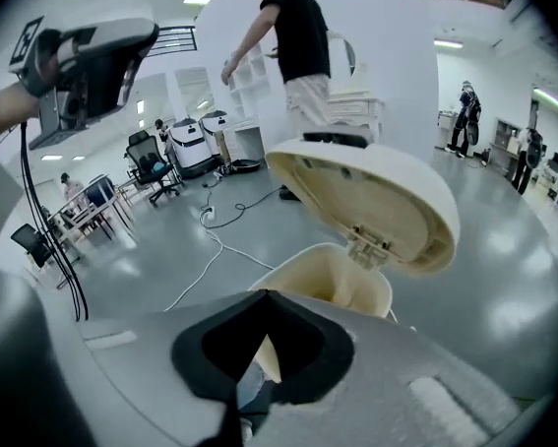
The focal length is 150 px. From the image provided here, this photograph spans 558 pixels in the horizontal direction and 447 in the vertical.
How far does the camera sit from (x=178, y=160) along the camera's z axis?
2236mm

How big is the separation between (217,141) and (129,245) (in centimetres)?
219.3

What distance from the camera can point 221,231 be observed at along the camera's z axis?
3.478 feet

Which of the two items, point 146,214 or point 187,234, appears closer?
point 187,234

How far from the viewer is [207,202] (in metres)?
1.490

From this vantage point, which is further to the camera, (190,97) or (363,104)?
(190,97)

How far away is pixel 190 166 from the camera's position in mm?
2306

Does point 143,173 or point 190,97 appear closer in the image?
point 143,173

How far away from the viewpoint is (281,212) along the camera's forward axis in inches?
44.68

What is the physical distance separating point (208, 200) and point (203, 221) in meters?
0.418

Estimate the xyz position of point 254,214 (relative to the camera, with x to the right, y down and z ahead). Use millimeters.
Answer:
(-197, -75, 1175)

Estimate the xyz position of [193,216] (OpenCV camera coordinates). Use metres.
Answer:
(-0.830, -0.068, 1.305)

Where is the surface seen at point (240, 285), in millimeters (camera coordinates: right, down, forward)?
(-187, 308, 696)

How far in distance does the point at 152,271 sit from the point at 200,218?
2.024 feet

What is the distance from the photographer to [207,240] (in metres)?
0.992

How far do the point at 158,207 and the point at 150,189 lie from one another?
1.624 m

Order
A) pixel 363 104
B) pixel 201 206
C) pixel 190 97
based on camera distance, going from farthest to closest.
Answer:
pixel 190 97
pixel 201 206
pixel 363 104

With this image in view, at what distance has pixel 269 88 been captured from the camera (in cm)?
168.7

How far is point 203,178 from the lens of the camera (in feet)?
7.275

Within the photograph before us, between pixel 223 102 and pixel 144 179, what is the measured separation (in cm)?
217.0

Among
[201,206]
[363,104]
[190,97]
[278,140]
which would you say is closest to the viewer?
[363,104]

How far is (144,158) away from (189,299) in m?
2.350

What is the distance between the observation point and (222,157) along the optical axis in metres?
2.539
